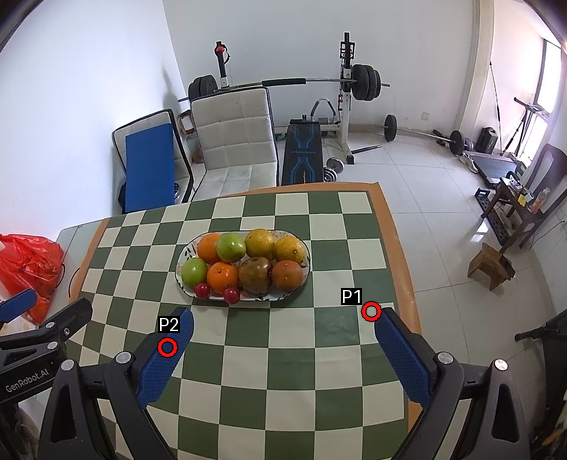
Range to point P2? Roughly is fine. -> Around 8 cm
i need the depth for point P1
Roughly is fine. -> Around 38 cm
